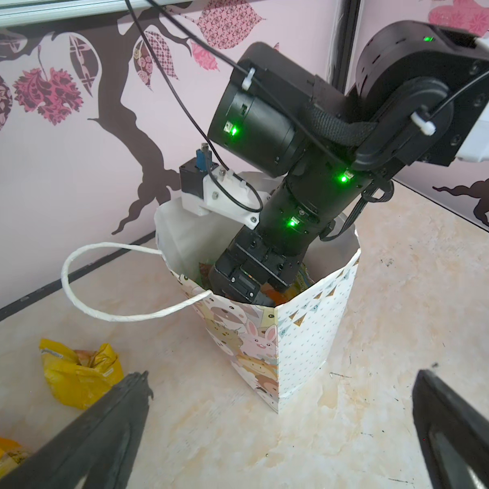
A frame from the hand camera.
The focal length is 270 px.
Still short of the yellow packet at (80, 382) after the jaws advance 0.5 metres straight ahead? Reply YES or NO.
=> NO.
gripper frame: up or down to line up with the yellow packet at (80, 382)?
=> Down.
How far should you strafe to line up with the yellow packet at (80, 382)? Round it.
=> Left by 27 centimetres.
